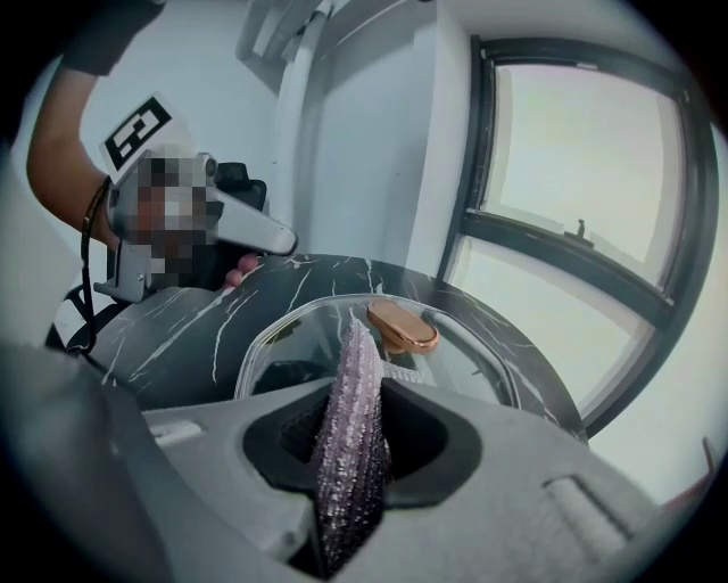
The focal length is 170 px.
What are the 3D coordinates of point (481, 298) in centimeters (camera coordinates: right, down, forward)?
(49.8, 3.5, 65.9)

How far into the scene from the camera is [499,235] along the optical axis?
512 mm

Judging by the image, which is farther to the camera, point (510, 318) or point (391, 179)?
point (510, 318)

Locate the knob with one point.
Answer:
(402, 326)

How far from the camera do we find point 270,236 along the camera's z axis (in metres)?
0.115

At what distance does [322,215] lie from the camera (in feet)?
2.860

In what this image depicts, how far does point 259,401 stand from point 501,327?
375 mm

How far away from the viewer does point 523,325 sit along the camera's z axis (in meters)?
0.534

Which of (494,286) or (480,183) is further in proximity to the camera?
(494,286)

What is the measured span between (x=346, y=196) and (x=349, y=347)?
743 millimetres

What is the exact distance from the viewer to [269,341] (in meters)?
0.187

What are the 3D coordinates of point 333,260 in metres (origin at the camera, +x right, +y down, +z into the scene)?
(-0.099, -0.092, 0.506)

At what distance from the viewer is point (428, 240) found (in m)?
0.549

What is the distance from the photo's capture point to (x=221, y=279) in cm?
12.4

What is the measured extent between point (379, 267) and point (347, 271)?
111 millimetres

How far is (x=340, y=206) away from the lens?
0.734 metres

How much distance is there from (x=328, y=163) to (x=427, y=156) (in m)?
0.574

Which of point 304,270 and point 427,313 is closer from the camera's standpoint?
point 427,313

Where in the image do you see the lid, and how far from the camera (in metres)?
[279,342], 0.188 metres
